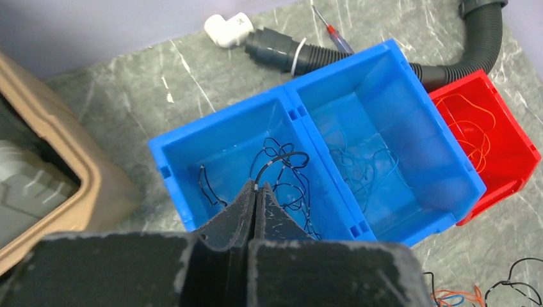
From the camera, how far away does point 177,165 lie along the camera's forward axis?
0.312 metres

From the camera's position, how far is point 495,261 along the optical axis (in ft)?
1.312

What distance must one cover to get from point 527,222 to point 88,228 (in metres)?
0.572

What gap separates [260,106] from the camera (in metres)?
0.298

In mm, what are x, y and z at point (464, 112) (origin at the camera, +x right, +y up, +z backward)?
(291, 64, -411)

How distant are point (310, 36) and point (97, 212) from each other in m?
0.390

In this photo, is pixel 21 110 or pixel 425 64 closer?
pixel 21 110

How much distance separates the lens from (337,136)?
41.2 centimetres

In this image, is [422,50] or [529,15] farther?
[529,15]

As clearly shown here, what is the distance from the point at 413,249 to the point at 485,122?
0.208 m

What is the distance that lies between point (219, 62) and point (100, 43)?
0.535ft

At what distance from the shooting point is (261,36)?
383 millimetres

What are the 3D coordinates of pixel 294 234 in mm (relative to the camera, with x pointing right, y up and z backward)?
(7, -23, -80)

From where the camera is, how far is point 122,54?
0.405 metres

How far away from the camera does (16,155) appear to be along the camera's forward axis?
235 millimetres

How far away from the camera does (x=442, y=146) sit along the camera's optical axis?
318mm

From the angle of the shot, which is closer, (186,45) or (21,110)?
(21,110)
